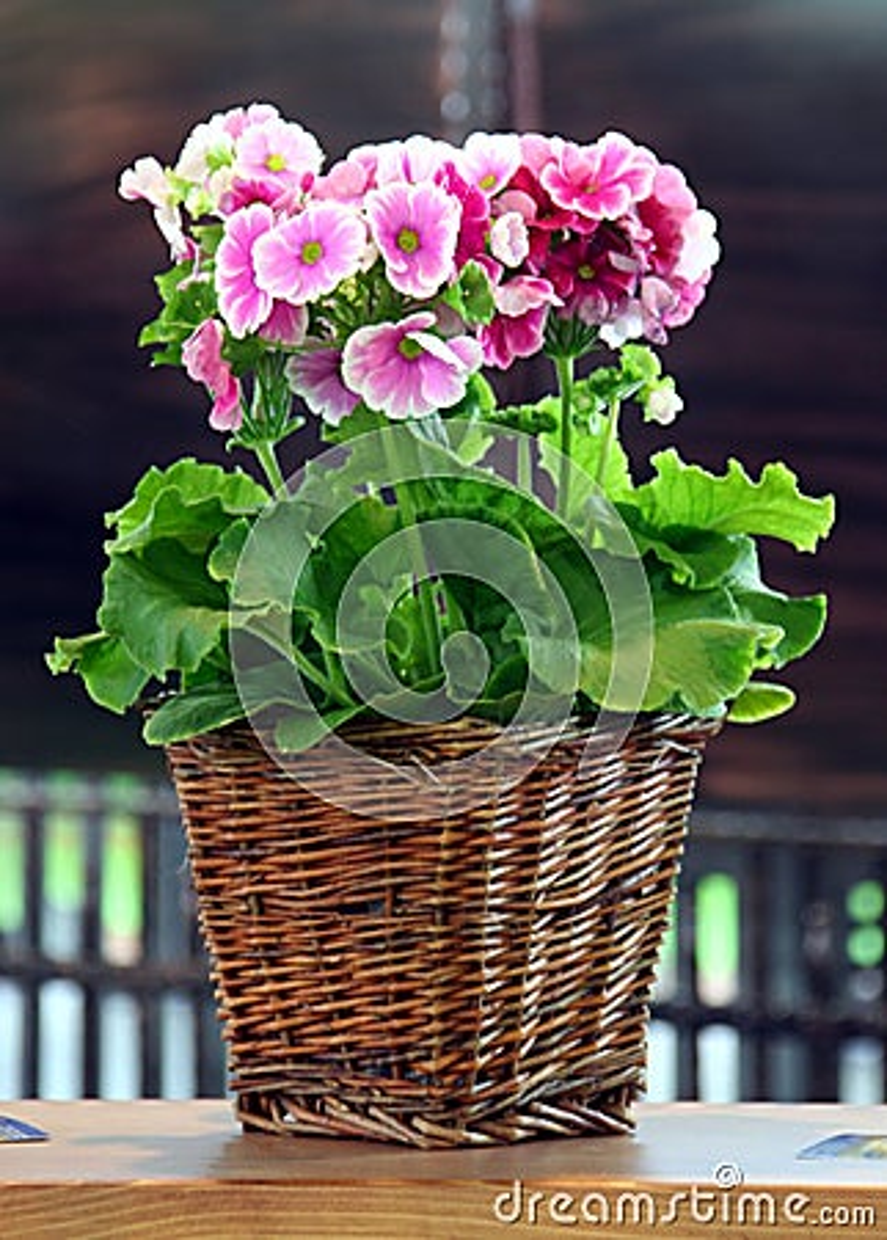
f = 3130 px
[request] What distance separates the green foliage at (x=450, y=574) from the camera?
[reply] 91.0cm
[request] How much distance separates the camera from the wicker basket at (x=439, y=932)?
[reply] 89.4cm
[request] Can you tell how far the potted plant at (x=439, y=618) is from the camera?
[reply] 91.3cm
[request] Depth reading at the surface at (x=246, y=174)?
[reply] 91.3cm
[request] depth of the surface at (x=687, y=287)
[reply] 93.7cm
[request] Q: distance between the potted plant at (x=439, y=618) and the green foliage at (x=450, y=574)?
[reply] 1.3cm
